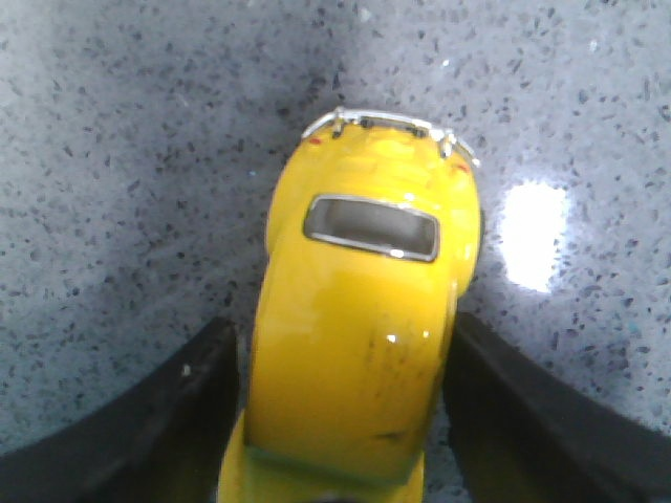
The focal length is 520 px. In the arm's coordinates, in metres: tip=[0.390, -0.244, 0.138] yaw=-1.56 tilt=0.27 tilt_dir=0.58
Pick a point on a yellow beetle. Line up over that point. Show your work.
Yellow beetle: at (373, 235)
Where the gripper would land: (334, 377)
Gap right in the picture ~ 0.008 m
Gap up in the picture ~ 0.035 m
Picture right, in the arm's axes = (cos(yaw), sin(yaw)) = (cos(-1.56), sin(-1.56)) = (0.011, -1.000)
Picture up, in the arm's axes = (-sin(yaw), cos(yaw)) = (1.000, 0.011)
Move = gap right * picture right + gap up * picture up = 0.008 * (0.011, -1.000) + 0.035 * (1.000, 0.011) = (0.035, -0.008) m
Target = tip + move = (0.390, -0.244) + (0.035, -0.008) = (0.425, -0.252) m
Distance to move = sqrt(0.035**2 + (-0.008)**2) = 0.036 m
Lined up to begin with (within 0.02 m)? 0.036 >= 0.02, so no
